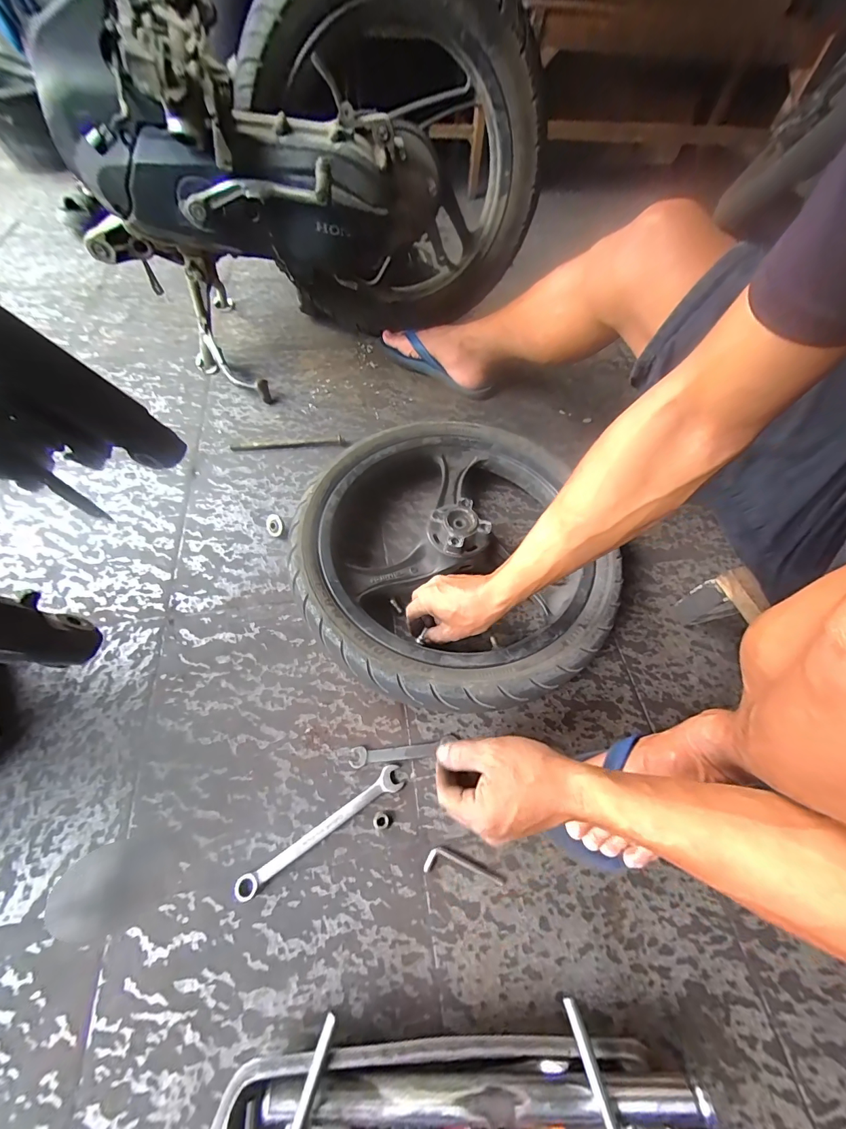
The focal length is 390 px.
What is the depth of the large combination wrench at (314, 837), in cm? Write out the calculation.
Edges: (235, 898), (402, 771)
Real size across the line of sight ≈ 22.0 cm
Size in the image = √((402 − 235)² + (898 − 771)²) = 210 px
Depth = focal length × real size ÷ size in the image = 390 × 22.0 ÷ 210 = 40.9 cm
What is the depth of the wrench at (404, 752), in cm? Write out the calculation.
Edges: (350, 753), (460, 738)
Real size across the line of sight ≈ 12.9 cm
Size in the image = √((460 − 350)² + (753 − 738)²) = 111 px
Depth = focal length × real size ÷ size in the image = 390 × 12.9 ÷ 111 = 45.3 cm
